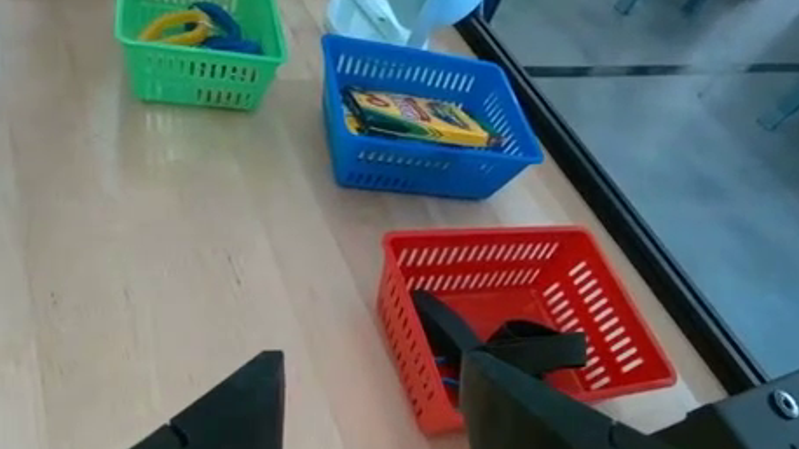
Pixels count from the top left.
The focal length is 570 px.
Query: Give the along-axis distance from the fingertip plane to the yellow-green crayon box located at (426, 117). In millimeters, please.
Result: 346mm.
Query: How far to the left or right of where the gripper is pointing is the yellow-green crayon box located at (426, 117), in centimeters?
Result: 6.3cm right.
